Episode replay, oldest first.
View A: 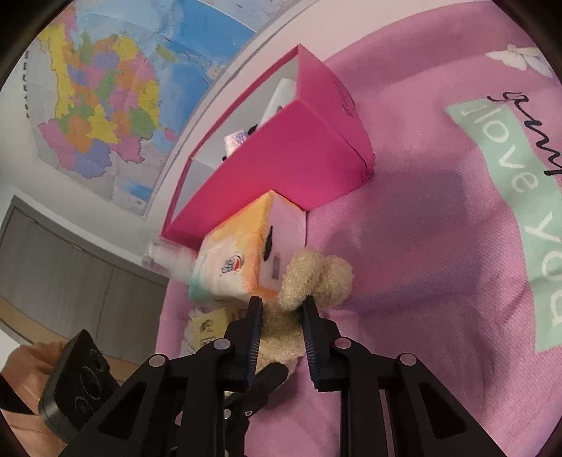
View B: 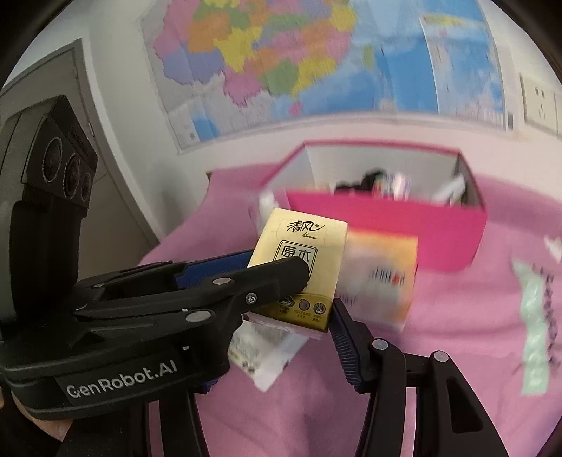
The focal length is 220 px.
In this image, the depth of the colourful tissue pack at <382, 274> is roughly 17.4 cm.
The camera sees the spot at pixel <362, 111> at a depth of 31.3 cm.
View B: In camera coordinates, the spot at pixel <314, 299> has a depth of 10.8 cm.
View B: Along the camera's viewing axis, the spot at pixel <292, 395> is 16.2 cm out.
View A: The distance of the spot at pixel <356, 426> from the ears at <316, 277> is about 8.3 cm.
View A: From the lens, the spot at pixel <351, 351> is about 7.2 cm away.
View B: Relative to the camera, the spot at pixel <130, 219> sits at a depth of 114.3 cm.
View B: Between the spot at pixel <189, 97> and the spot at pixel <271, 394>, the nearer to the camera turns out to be the spot at pixel <271, 394>.
